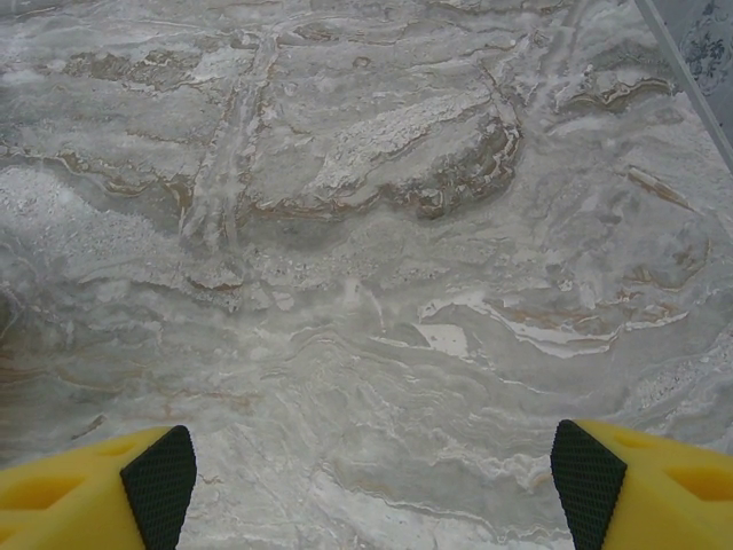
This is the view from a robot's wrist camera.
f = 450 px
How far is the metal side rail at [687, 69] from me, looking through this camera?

346 mm

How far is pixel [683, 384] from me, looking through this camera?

272 mm

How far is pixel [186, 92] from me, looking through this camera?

369 mm

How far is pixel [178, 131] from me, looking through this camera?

357 mm

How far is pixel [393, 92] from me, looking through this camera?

355 mm

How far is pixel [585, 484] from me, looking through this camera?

81 mm

